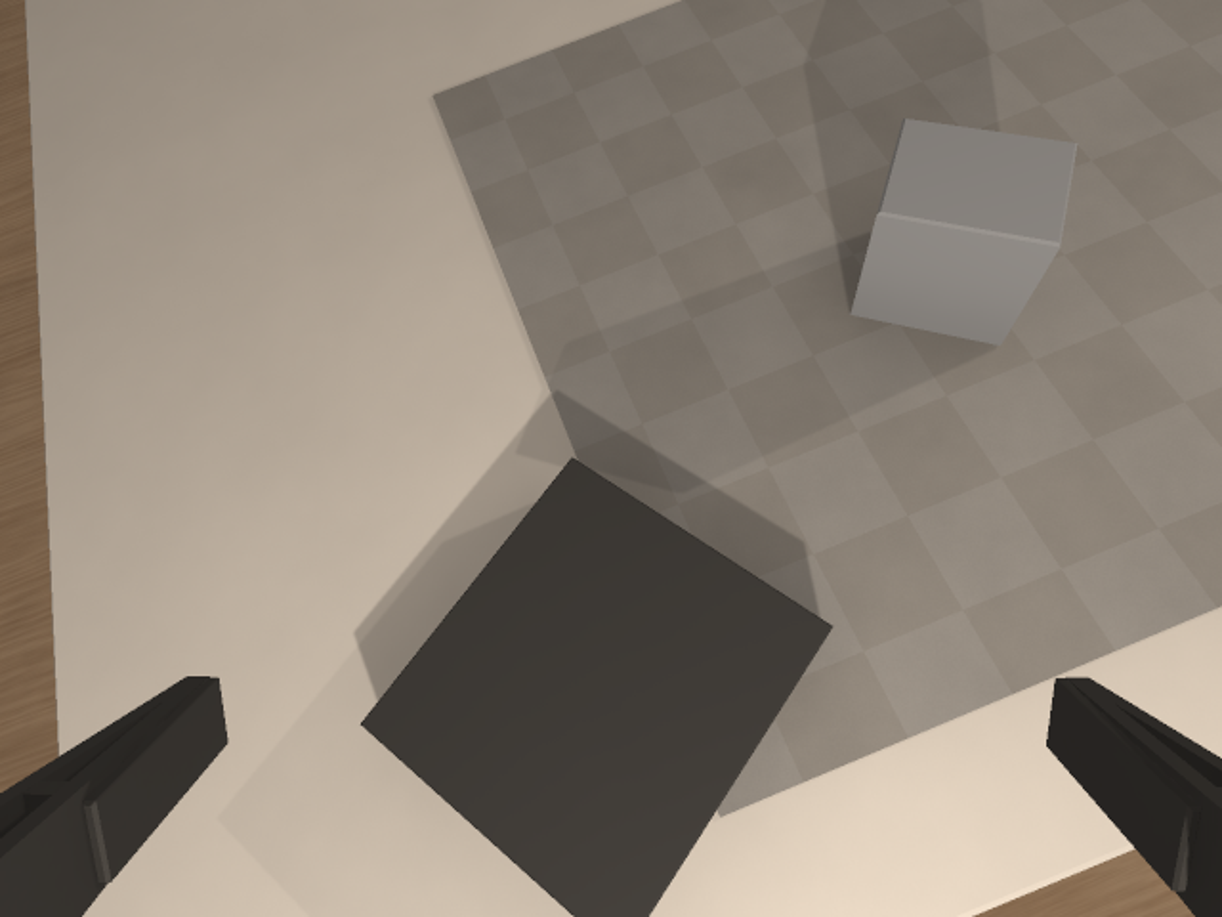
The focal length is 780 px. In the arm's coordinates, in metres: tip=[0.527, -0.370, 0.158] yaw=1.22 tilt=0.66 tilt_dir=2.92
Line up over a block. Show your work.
Block: pixel (965, 230)
Spot straight below the gripper: (684, 767)
Gap right in the picture ≈ 0.104 m
Gap up in the picture ≈ 0.171 m
Picture right, in the arm's axes = (cos(yaw), sin(yaw)) = (cos(1.22), sin(1.22)) = (0.344, 0.939)
Picture up, in the arm's axes = (-sin(yaw), cos(yaw)) = (-0.939, 0.344)
Move = gap right * picture right + gap up * picture up = 0.104 * (0.344, 0.939) + 0.171 * (-0.939, 0.344) = (-0.125, 0.156) m
New position = tip + move = (0.527, -0.370) + (-0.125, 0.156) = (0.402, -0.214) m
Distance to move = sqrt((-0.125)^2 + 0.156^2) = 0.200 m
Lined up before moving (within 0.02 m)? 0.200 >= 0.02, so no
